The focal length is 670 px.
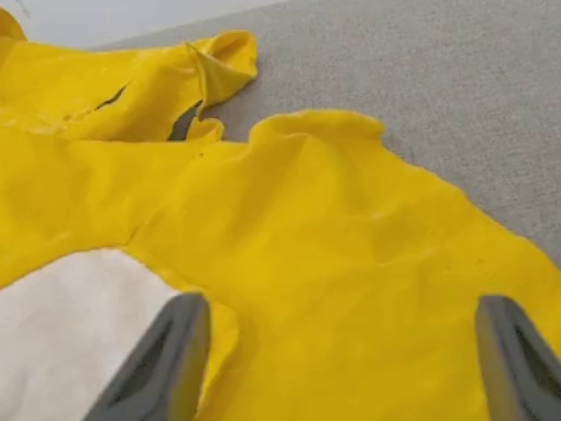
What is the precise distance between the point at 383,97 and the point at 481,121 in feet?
0.152

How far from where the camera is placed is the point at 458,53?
30.2 centimetres

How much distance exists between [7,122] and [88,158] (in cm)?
9.4

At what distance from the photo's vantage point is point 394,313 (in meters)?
0.181

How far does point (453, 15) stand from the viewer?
1.114ft

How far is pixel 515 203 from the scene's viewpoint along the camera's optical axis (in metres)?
0.214

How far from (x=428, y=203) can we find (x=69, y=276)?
10.9cm

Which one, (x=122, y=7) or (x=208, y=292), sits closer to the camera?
(x=208, y=292)

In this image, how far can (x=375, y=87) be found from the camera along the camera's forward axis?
0.956 ft

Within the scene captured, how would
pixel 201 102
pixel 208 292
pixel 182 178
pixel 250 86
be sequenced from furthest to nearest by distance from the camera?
pixel 250 86 → pixel 201 102 → pixel 182 178 → pixel 208 292

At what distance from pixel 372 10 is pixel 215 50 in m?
0.097

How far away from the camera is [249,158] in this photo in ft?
0.725

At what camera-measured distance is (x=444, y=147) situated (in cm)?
24.5

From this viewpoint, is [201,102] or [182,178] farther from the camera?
[201,102]

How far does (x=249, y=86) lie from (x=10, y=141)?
10.9 centimetres

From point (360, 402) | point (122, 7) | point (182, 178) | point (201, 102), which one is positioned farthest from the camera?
point (122, 7)

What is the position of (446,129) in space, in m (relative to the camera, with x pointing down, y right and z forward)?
(-0.031, 0.063, 0.253)

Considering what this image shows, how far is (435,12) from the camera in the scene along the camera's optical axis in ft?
1.144

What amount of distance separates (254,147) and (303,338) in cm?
6.9

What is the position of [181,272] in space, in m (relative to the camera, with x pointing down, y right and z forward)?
(0.019, -0.030, 0.212)

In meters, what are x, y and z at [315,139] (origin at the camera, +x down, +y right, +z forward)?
(-0.024, 0.012, 0.225)

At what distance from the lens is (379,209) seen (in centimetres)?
20.7

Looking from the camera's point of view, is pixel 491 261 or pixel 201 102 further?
pixel 201 102
